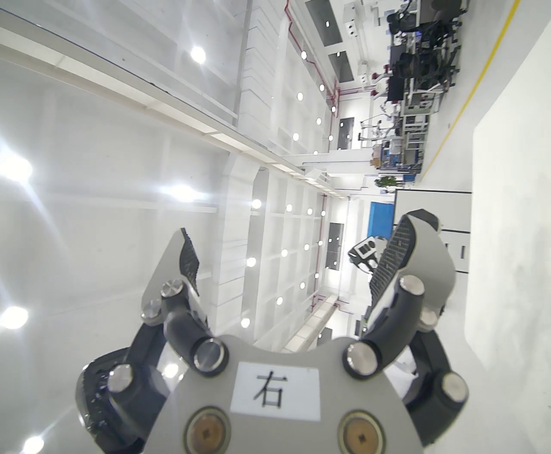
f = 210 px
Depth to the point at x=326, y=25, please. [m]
5.41
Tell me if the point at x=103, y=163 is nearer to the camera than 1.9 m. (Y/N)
N.
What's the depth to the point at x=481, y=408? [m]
1.32
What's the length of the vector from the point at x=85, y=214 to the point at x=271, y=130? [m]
3.66
